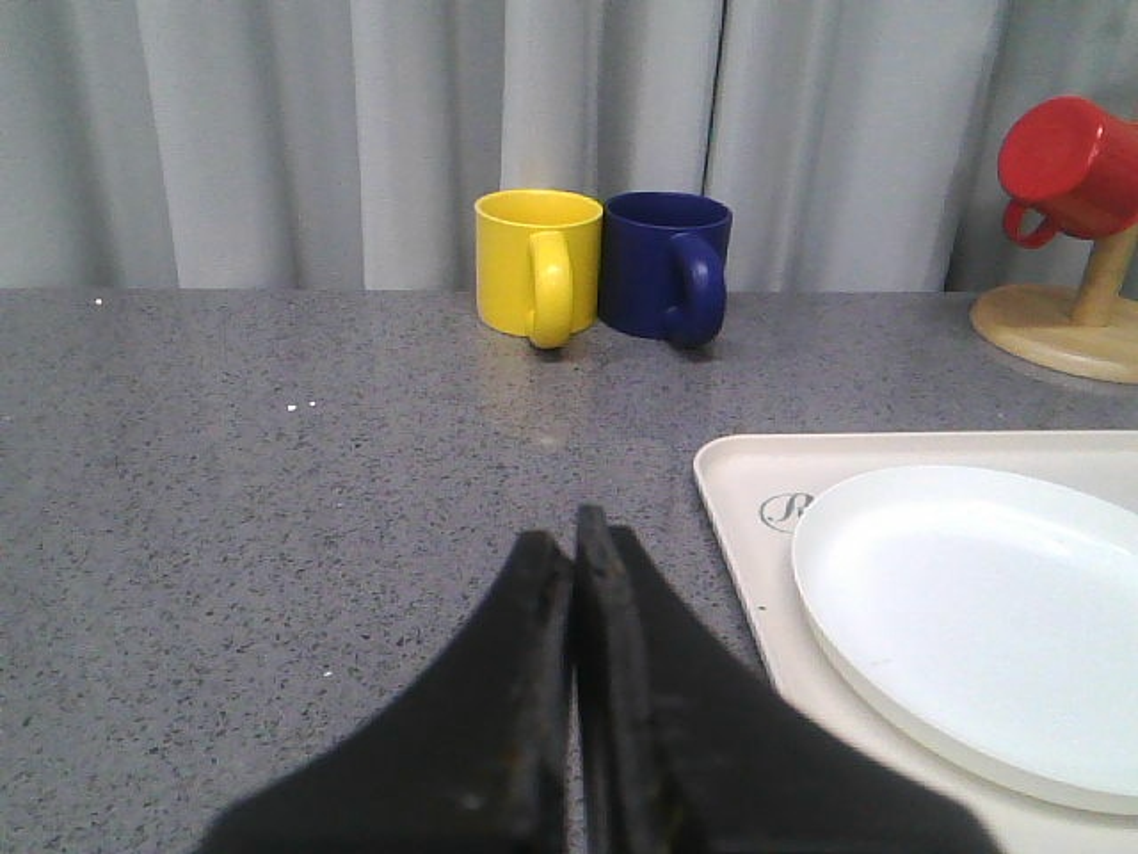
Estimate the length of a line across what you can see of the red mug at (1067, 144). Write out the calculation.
Physical size ≈ 8.3 cm
Opposite edges: (1067, 96), (1067, 233)
Apparent size = 233 - 96 = 137 px
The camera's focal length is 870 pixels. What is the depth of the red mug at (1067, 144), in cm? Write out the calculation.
Distance = focal length · physical size / apparent size = 870 · 8.3 / 137 = 52.7 cm
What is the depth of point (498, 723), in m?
0.072
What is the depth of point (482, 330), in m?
0.609
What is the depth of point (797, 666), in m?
0.337
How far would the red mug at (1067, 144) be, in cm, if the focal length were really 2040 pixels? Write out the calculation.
Distance = focal length · physical size / apparent size = 2040 · 8.3 / 137 = 123.6 cm
